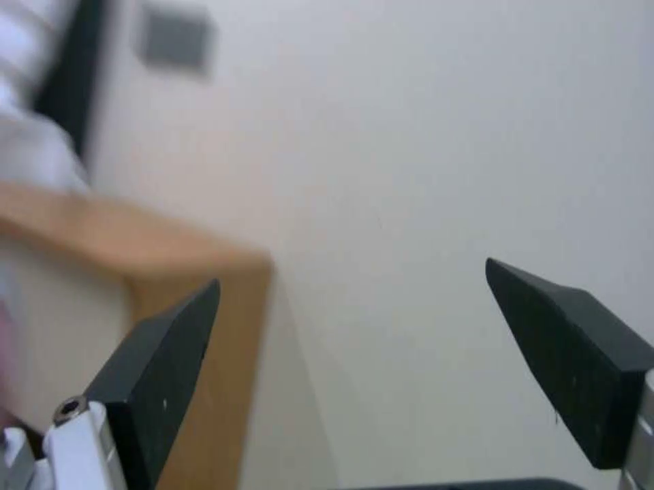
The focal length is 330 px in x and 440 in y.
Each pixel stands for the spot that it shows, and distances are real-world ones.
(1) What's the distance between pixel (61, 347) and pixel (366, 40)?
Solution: 53.6 cm.
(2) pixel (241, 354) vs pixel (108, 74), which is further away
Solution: Pixel (108, 74).
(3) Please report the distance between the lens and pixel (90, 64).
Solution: 70.1 cm.
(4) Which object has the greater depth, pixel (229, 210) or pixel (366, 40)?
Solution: Pixel (229, 210).
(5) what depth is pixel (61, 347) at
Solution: 34.5 cm.
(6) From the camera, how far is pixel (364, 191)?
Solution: 57.4 cm.
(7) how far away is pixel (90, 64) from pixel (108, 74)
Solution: 4.5 cm.
